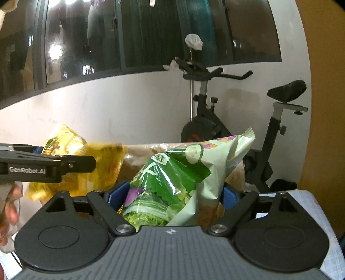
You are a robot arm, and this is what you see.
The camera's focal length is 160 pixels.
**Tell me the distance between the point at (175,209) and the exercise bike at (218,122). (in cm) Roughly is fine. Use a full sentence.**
The point at (175,209) and the exercise bike at (218,122) sit about 110 centimetres from each other.

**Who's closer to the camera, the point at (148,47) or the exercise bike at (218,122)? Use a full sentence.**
Between the point at (148,47) and the exercise bike at (218,122), the lens is nearest to the exercise bike at (218,122).

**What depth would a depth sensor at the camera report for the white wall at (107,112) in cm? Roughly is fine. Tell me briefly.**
The depth of the white wall at (107,112) is 115 centimetres.

